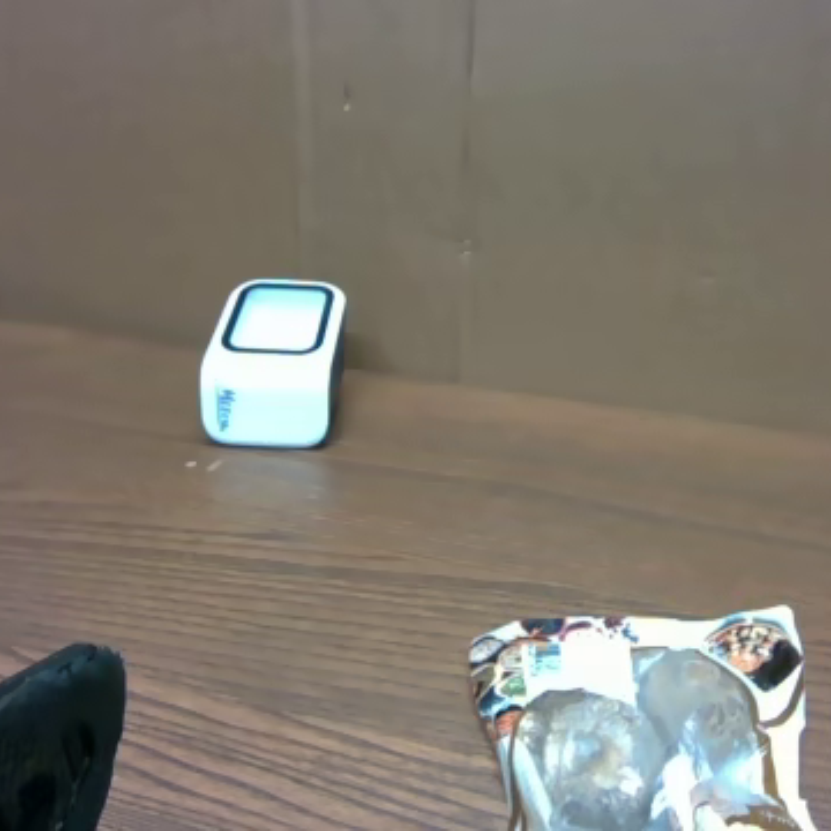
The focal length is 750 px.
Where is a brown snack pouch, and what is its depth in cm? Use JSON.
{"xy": [638, 707], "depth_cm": 29.5}
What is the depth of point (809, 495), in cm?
50.3
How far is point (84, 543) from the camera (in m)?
0.417
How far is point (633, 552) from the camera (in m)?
0.436
